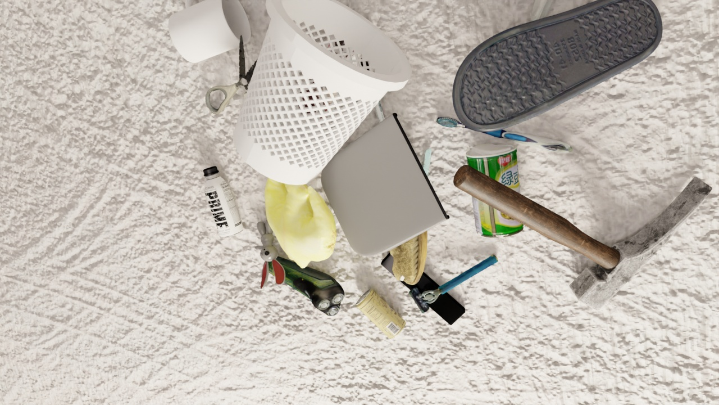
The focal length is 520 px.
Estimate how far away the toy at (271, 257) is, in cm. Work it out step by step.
Edge pixels: (259, 221), (263, 287)
Real span parallel to the image plane: about 10.8 cm
Span in pixels = sqrt((263 - 259)^2 + (287 - 221)^2) = 66 px
Depth = focal length * real span / span in pixels = 520 * 10.8 / 66 = 85.1 cm
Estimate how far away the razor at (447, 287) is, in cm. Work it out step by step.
Edge pixels: (415, 301), (497, 260)
Real span parallel to the image plane: about 14.1 cm
Span in pixels = sqrt((497 - 415)^2 + (301 - 260)^2) = 92 px
Depth = focal length * real span / span in pixels = 520 * 14.1 / 92 = 79.7 cm
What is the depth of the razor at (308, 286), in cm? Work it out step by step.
Edge pixels: (265, 263), (341, 302)
Real span parallel to the image plane: about 14.1 cm
Span in pixels = sqrt((341 - 265)^2 + (302 - 263)^2) = 85 px
Depth = focal length * real span / span in pixels = 520 * 14.1 / 85 = 86.3 cm
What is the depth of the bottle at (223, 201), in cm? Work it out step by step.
Edge pixels: (209, 167), (232, 235)
Real span parallel to the image plane: about 11.9 cm
Span in pixels = sqrt((232 - 209)^2 + (235 - 167)^2) = 72 px
Depth = focal length * real span / span in pixels = 520 * 11.9 / 72 = 85.9 cm
